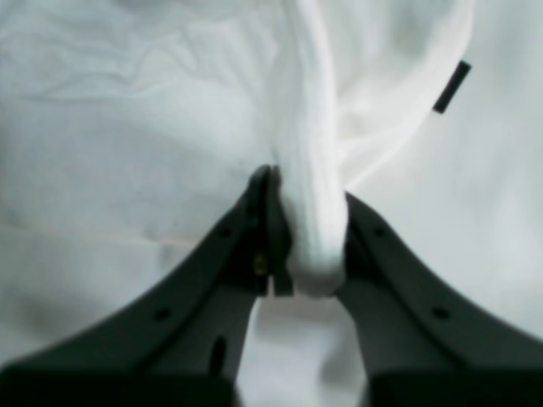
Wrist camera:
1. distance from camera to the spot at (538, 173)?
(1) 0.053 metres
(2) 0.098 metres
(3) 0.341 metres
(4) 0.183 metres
2
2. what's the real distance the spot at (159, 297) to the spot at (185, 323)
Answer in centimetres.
1.0 centimetres.
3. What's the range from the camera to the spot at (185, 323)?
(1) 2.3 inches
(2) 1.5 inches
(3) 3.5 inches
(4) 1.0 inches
1
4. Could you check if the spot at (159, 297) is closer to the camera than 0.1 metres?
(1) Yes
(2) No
1
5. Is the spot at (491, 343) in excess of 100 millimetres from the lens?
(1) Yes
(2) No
2
